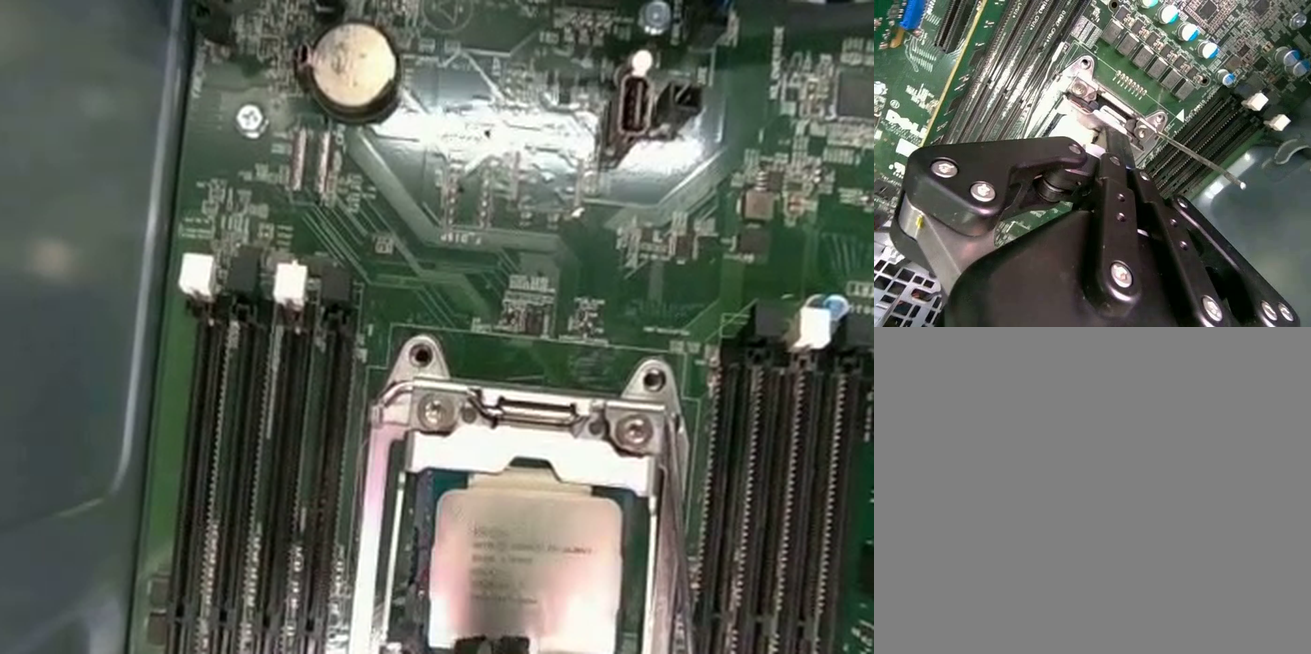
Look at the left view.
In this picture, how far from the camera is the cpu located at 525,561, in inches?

It's 6.6 in away.

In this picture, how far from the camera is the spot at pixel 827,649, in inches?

It's 6.7 in away.

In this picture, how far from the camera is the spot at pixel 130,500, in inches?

It's 6.8 in away.

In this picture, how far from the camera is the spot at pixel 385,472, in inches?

It's 6.8 in away.

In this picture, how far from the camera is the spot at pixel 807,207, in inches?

It's 7.1 in away.

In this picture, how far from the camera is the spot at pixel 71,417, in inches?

It's 5.7 in away.

